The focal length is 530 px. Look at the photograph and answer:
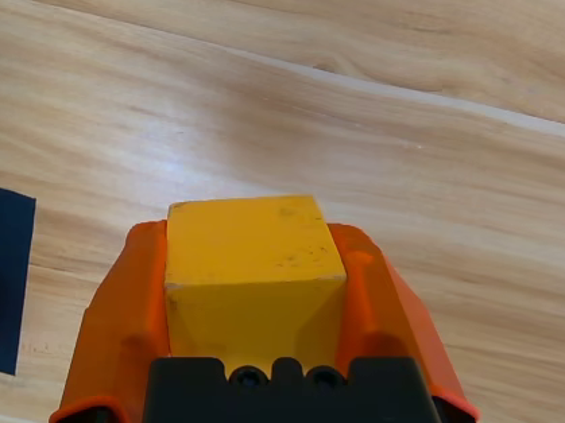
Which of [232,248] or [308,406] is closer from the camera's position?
[308,406]

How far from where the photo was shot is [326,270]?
0.117 meters

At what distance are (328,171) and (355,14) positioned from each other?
6.8cm

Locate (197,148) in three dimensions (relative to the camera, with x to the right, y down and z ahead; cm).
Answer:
(-3.9, -2.8, 23.7)

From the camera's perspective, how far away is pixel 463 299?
0.268 meters

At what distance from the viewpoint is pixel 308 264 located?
0.388 ft

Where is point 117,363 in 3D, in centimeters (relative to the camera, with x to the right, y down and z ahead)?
(-2.9, 2.7, 9.1)

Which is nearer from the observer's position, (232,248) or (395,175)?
(232,248)

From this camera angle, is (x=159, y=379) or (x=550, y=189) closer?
(x=159, y=379)

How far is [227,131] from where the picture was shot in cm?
23.6

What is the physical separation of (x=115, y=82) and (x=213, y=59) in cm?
4.5

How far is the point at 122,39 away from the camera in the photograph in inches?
8.69

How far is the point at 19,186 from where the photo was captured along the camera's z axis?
237mm

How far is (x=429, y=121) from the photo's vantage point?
240 mm

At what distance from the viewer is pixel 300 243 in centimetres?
12.3

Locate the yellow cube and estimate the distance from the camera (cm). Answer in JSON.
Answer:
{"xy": [254, 262], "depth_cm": 11.7}

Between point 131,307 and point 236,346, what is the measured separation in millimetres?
31

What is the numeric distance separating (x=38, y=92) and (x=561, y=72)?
22.7 centimetres
